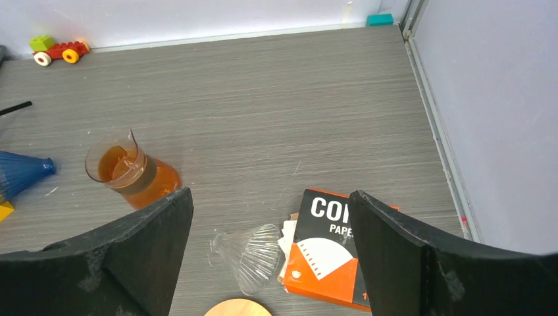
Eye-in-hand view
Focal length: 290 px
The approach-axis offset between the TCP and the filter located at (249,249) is 9.1 cm.
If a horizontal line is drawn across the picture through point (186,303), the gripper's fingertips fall above it.
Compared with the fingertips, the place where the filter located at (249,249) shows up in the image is lower.
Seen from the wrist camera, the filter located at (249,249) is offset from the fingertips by 3.6 cm to the left.
